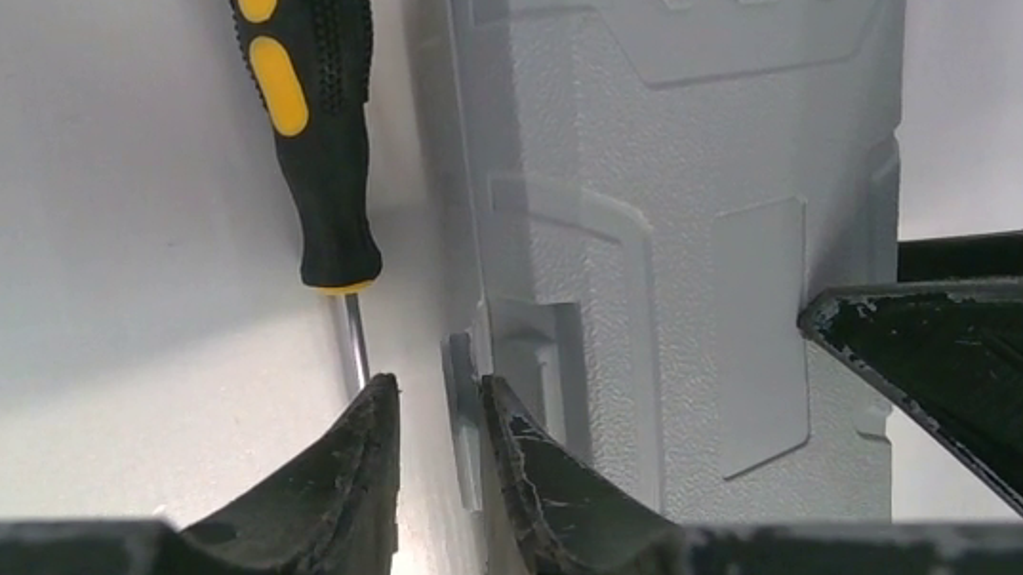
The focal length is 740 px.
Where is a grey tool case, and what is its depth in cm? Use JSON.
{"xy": [660, 69], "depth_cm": 14.9}
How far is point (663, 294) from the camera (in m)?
0.159
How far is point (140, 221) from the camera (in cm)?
14.9
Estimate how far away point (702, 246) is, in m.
0.161
